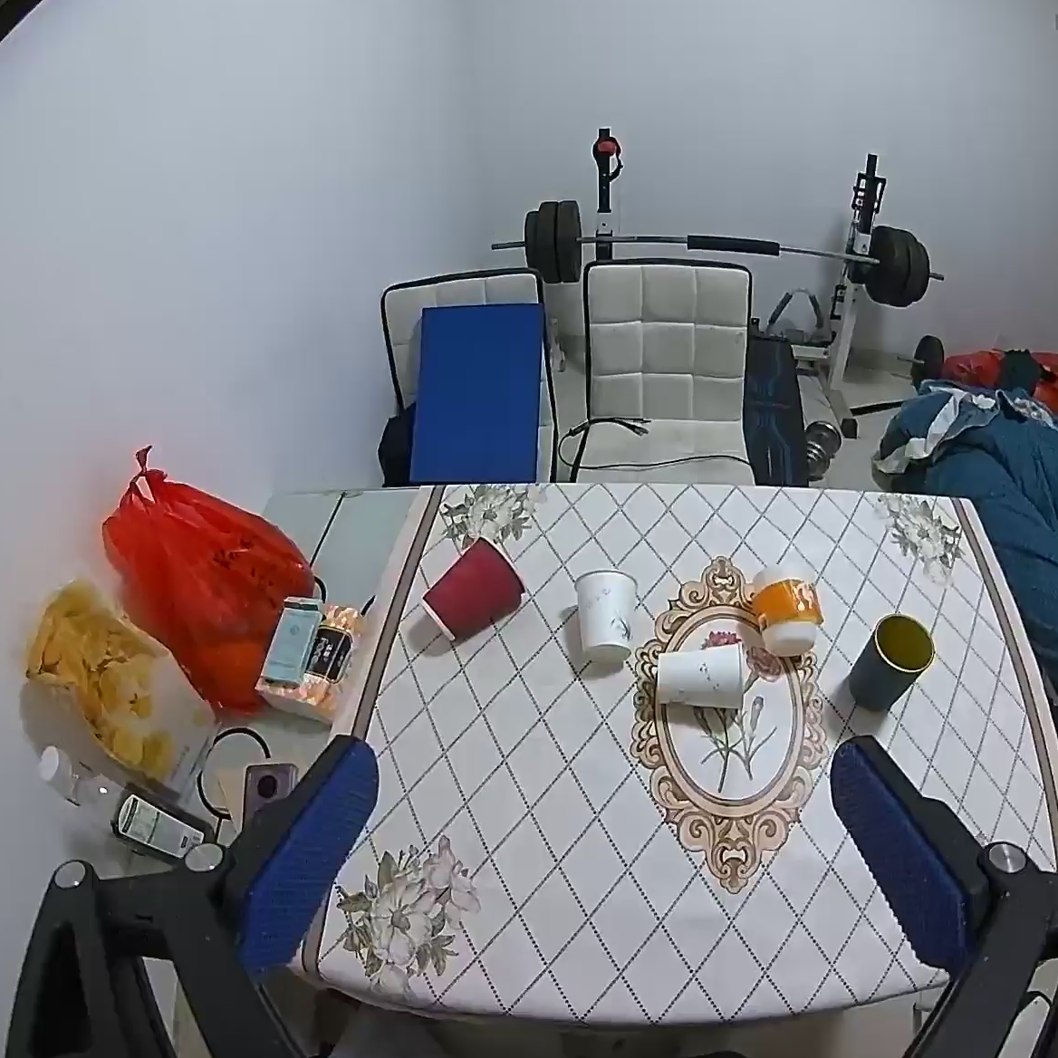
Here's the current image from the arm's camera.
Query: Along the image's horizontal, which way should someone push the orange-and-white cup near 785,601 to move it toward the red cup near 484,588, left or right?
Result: Left.
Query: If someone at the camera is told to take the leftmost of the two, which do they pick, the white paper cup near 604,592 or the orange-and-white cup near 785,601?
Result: The white paper cup.
